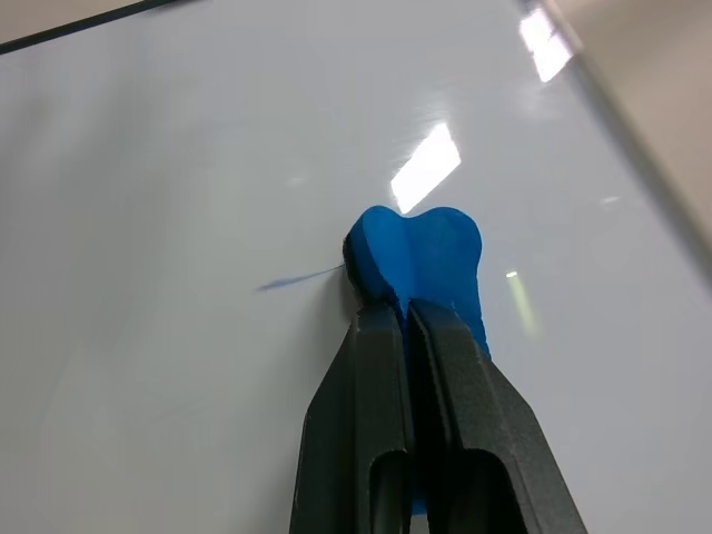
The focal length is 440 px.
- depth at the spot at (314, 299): 0.124 m.
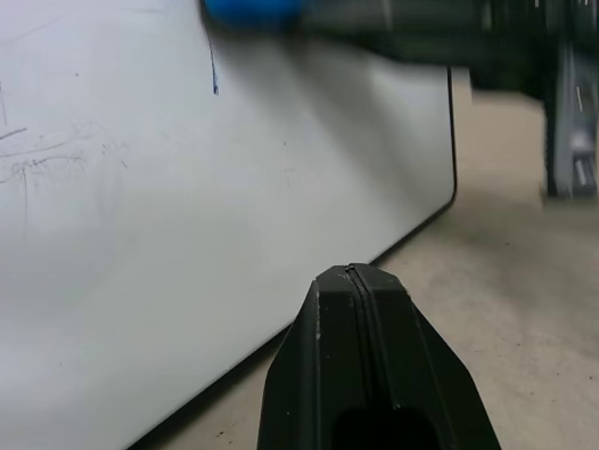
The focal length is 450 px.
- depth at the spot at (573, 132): 0.124 m.
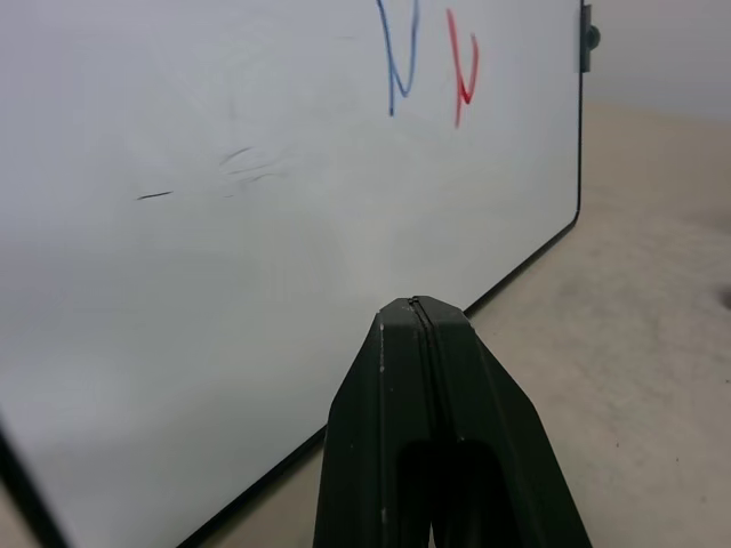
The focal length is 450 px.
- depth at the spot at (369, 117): 0.144 m.
